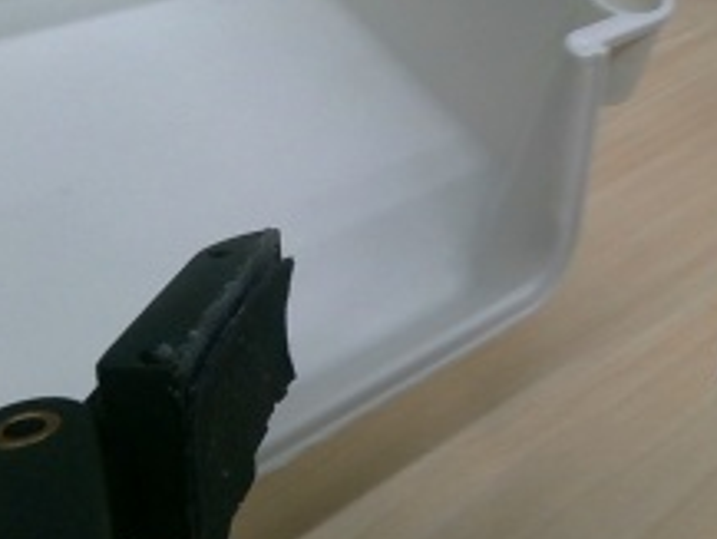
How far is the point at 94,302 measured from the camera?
0.196 metres

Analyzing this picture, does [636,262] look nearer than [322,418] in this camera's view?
No

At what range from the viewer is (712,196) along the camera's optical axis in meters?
0.216

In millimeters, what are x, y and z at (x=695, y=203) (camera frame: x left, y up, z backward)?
(-106, 21, -215)

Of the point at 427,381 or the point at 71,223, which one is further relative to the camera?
the point at 71,223

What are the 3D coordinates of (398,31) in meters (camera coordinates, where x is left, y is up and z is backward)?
(-0.014, 0.083, -0.247)

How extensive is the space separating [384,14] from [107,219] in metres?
0.117

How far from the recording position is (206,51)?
0.255 meters

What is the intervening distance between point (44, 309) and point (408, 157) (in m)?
0.110

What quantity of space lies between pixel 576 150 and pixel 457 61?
0.086m

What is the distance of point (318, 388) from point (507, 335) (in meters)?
0.052

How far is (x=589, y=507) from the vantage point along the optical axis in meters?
0.162

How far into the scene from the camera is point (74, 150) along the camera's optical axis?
0.226 meters

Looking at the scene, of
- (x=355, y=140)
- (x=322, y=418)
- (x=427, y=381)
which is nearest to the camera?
(x=322, y=418)

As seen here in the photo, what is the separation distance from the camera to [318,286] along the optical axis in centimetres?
19.7

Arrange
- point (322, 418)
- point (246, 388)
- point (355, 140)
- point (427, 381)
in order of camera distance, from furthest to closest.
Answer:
point (355, 140), point (427, 381), point (322, 418), point (246, 388)

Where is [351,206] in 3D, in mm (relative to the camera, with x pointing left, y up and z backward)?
(1, 19, -213)

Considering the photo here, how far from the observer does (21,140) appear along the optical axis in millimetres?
230

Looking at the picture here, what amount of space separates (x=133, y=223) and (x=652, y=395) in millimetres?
149

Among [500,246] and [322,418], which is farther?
[500,246]

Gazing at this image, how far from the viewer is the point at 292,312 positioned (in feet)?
0.629

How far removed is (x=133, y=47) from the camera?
0.837 ft
